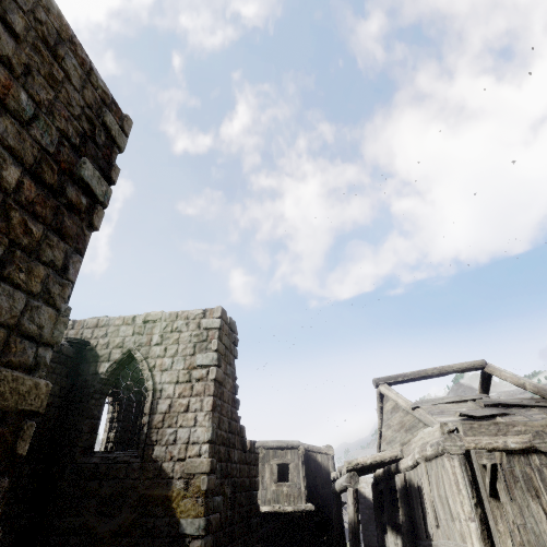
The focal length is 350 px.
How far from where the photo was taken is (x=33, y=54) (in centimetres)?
404

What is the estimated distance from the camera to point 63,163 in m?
4.42

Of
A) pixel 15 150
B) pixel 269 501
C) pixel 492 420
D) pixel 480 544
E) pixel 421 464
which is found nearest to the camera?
pixel 15 150

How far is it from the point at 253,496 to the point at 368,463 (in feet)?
15.1

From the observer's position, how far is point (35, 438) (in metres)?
10.1

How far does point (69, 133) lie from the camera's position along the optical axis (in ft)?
15.0

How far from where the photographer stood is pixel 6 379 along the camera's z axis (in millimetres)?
3407

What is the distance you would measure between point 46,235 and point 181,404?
7.83 metres

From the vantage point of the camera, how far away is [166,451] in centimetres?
1005

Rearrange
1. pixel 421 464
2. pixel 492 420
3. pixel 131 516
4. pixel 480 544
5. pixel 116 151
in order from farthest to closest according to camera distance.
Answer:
1. pixel 421 464
2. pixel 492 420
3. pixel 131 516
4. pixel 480 544
5. pixel 116 151

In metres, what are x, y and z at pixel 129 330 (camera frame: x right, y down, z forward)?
(-4.99, 1.94, 12.18)

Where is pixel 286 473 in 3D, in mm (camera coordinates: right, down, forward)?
(930, 14228, 25658)

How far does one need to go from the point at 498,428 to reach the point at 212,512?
27.8ft

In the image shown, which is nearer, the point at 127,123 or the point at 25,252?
the point at 25,252

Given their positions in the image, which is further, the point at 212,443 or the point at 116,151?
the point at 212,443

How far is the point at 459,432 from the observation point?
35.0ft

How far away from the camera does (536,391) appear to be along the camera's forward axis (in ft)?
42.1

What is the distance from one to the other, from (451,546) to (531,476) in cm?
290

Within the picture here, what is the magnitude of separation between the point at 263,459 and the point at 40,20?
20732 mm

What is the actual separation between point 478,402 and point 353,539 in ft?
21.7

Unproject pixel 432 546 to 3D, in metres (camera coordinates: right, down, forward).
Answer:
(4.92, 8.39, 11.17)

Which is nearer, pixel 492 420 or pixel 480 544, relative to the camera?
pixel 480 544

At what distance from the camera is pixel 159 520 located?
9.28m
